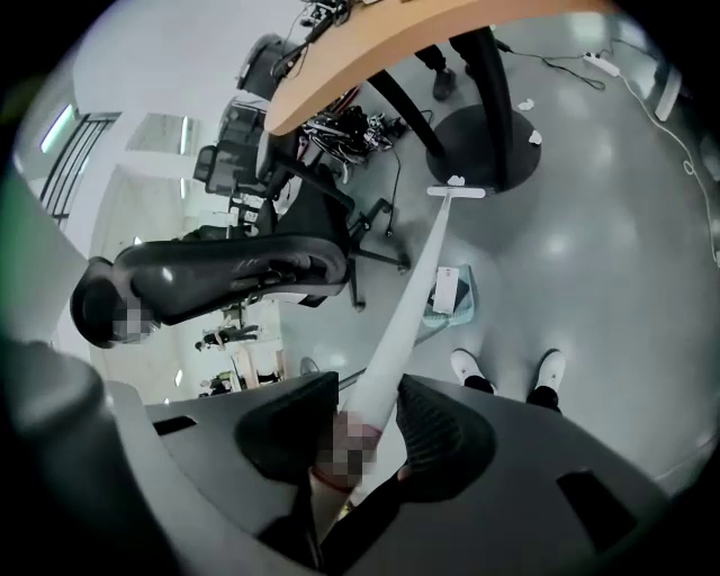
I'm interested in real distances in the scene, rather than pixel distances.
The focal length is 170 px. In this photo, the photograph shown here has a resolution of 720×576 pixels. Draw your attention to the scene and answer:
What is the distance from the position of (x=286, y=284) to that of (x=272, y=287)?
47 millimetres

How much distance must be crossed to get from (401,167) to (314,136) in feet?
2.094

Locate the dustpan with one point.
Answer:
(450, 296)

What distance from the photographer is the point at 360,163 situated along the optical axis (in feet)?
3.668

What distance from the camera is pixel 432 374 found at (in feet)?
2.567

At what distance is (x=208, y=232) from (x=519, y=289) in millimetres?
2266

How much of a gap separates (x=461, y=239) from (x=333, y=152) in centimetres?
105.0

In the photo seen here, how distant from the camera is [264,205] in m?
1.234

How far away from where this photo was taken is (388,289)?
3.187ft

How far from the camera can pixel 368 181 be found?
1.066 m

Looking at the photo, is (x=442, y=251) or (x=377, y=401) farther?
(x=442, y=251)

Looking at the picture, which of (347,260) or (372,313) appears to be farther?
(372,313)

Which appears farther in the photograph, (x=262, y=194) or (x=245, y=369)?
(x=245, y=369)

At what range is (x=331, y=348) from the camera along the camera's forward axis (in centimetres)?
135.9

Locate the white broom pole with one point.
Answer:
[394,339]

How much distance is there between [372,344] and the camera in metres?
1.054

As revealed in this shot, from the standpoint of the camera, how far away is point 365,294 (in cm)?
109.7

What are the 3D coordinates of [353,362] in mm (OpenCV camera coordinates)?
(-73, 538, 1176)

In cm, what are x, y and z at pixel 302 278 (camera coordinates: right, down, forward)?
(-22.1, -3.7, 58.7)
